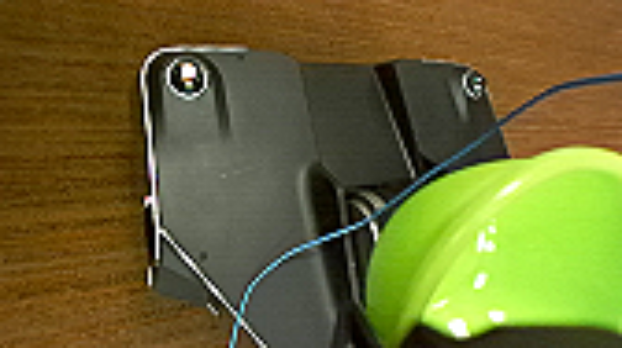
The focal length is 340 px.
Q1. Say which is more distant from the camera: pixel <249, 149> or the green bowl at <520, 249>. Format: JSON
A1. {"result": "pixel <249, 149>"}

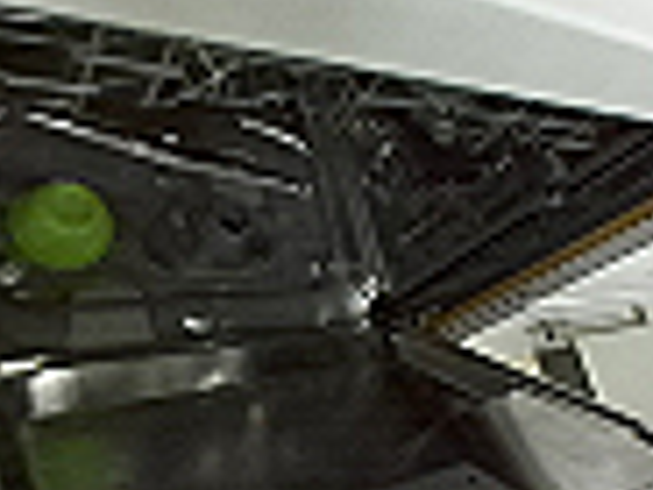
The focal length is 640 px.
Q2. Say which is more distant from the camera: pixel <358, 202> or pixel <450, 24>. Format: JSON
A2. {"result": "pixel <358, 202>"}

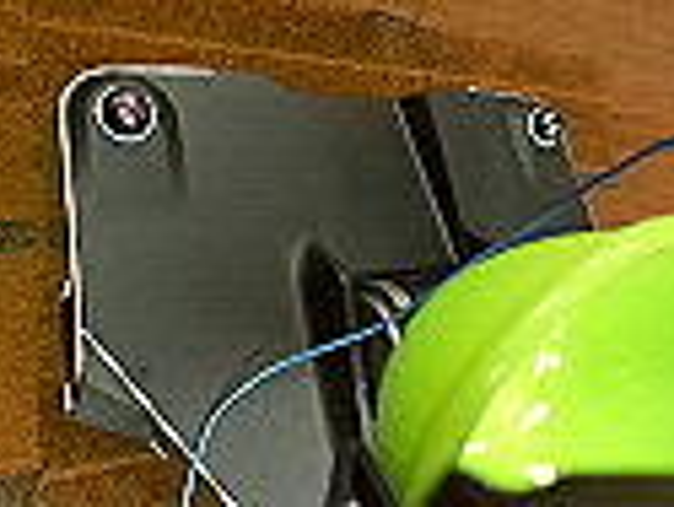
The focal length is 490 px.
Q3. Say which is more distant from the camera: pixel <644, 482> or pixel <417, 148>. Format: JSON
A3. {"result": "pixel <417, 148>"}

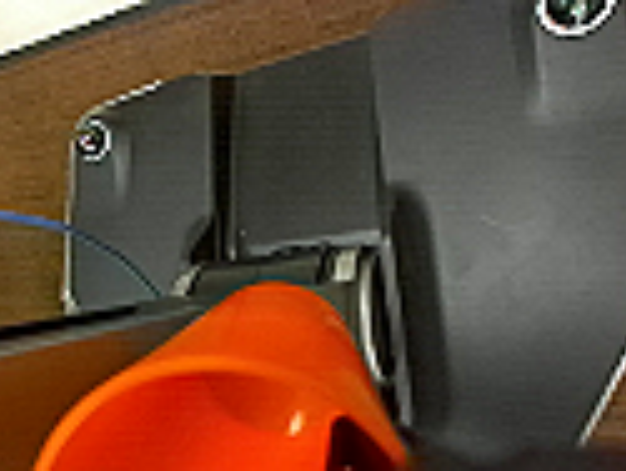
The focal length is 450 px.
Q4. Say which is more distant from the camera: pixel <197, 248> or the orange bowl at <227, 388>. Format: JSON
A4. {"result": "pixel <197, 248>"}

